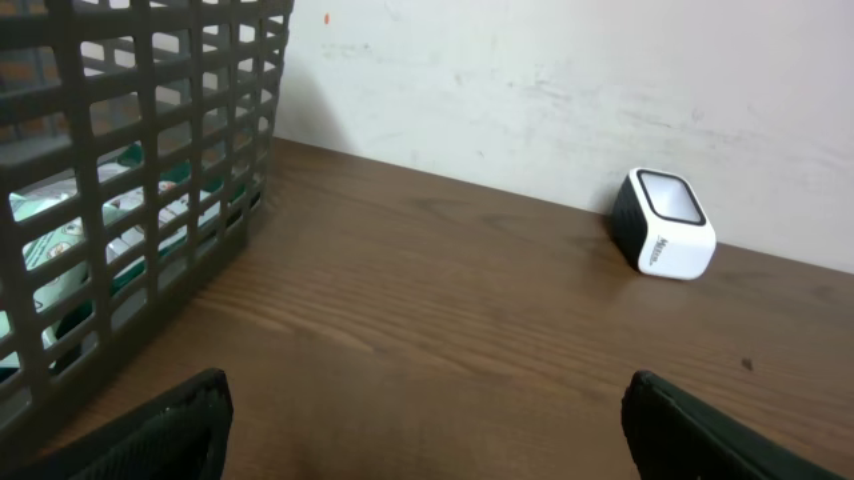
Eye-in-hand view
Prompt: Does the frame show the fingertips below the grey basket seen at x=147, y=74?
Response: Yes.

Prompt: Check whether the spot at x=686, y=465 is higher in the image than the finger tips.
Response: No.

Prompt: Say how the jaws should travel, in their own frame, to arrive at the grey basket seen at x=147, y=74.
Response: Left by 5 inches, up by 2 inches, forward by 5 inches.

